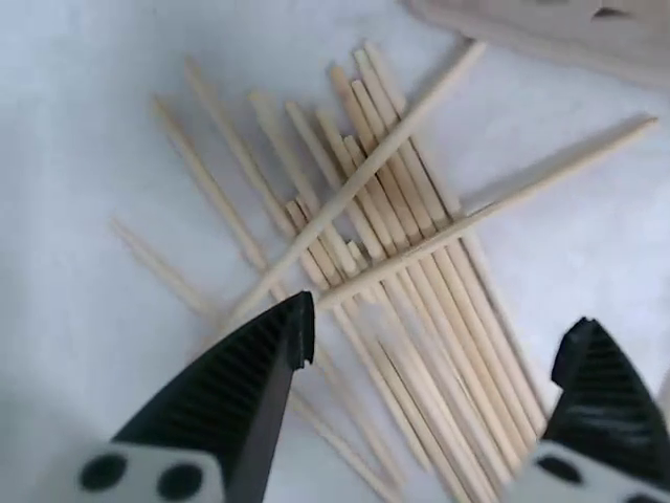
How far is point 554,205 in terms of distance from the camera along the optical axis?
0.176 meters

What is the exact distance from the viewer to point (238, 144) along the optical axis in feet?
0.618

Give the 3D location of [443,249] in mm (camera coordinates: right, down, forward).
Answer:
(39, -1, 184)

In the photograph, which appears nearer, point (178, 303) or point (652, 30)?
point (652, 30)

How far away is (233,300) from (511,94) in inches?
5.35

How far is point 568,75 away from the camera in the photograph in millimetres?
167

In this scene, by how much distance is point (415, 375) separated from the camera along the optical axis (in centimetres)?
19.4

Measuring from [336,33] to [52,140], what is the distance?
0.127m

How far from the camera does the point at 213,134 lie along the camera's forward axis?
7.45 inches

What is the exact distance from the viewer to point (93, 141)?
19.8cm

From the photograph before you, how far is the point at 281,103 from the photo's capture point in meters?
0.183

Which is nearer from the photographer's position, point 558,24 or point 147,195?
point 558,24

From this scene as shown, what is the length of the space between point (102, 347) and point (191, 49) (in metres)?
0.136

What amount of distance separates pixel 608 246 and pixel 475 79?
0.079 m

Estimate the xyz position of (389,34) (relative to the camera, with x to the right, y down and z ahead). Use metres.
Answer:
(0.017, -0.079, 0.173)

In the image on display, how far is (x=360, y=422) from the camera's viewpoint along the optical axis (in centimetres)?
20.3

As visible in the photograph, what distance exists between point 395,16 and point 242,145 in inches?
2.94

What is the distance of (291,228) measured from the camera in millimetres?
190

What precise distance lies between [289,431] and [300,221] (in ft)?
0.309

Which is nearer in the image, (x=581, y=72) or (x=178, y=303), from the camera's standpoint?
(x=581, y=72)

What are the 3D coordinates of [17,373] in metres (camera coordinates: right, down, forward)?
(-0.157, 0.058, 0.226)
